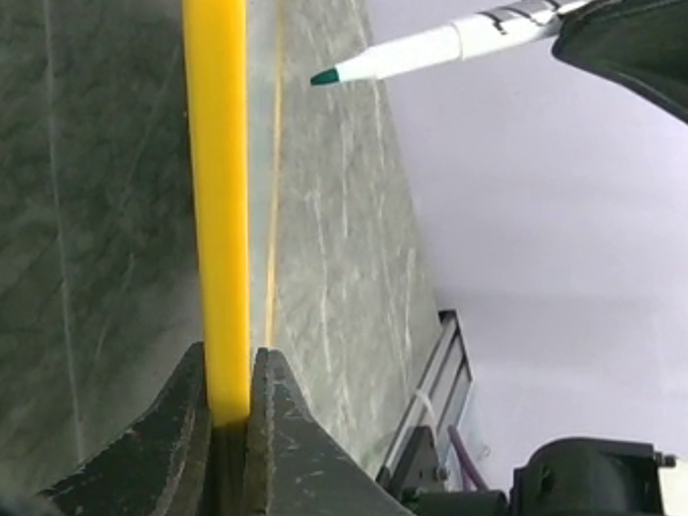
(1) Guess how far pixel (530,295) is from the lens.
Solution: 732 millimetres
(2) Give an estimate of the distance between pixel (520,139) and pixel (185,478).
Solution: 632 millimetres
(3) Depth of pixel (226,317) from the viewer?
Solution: 98 millimetres
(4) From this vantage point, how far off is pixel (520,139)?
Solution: 682 millimetres
